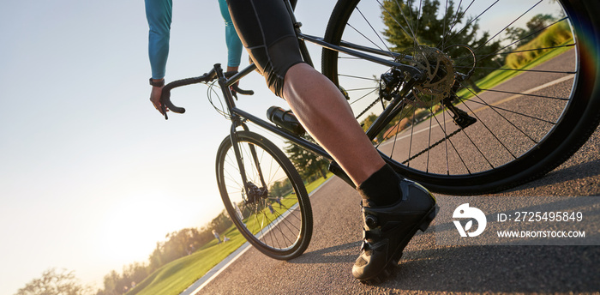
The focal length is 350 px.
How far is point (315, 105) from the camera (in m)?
0.75
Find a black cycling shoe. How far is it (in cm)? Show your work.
Location: (392, 231)
Edge pixels: (357, 279), (423, 187)
Size in the image = √((423 − 357)² + (279 − 187)²) = 113 px
Real size ≈ 25.1 cm
Depth = focal length × real size ÷ size in the image = 350 × 25.1 ÷ 113 = 77.7 cm
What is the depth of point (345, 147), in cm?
74.5
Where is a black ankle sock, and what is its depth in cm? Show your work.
Location: (381, 188)
Edge pixels: (363, 201), (398, 176)
Size in the image = √((398 − 363)² + (201 − 176)²) = 43 px
Real size ≈ 9.4 cm
Depth = focal length × real size ÷ size in the image = 350 × 9.4 ÷ 43 = 76.5 cm
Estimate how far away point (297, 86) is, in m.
0.78
